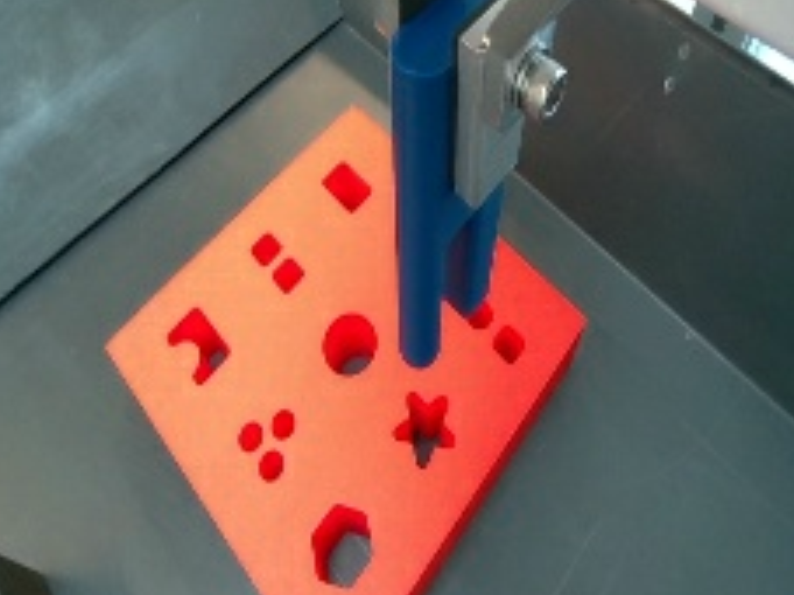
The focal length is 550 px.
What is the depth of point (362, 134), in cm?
43.8
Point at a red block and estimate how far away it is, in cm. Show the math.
Pixel: (320, 386)
Edge pixels: (200, 251), (467, 518)
Size in the image = sqrt((467 - 200)^2 + (518 - 251)^2) = 378 px
Physical size: about 23.1 cm
Distance = focal length * physical size / size in the image = 550 * 23.1 / 378 = 33.6 cm
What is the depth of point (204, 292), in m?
0.38
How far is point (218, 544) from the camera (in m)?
0.35
